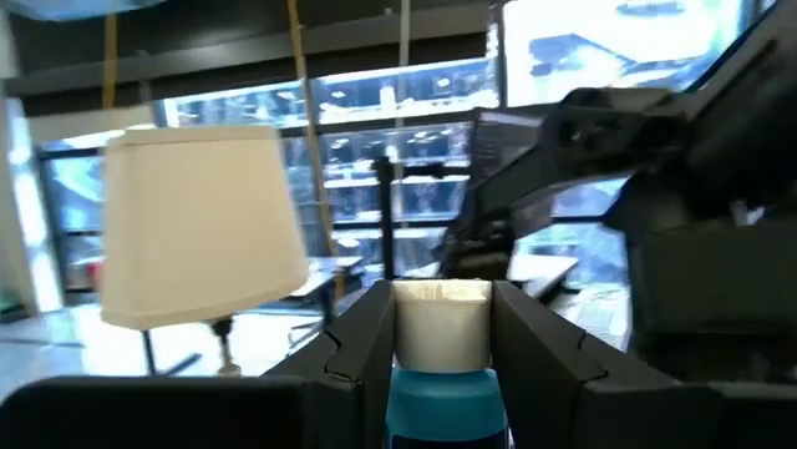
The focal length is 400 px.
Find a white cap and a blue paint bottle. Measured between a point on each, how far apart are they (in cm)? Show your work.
White cap: pixel (441, 328), depth ~ 9.5 cm
Blue paint bottle: pixel (443, 397), depth ~ 9.0 cm
Offset in the image plane ~ 1.4 cm
Depth offset = 9.5 - 9.0 = 0.5 cm
Total distance = sqrt(offset in the image plane**2 + depth offset**2) = sqrt(1.4**2 + 0.5**2) = 1.5 cm
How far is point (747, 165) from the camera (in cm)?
17.3
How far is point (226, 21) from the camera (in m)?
3.359
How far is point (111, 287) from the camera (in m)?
0.424
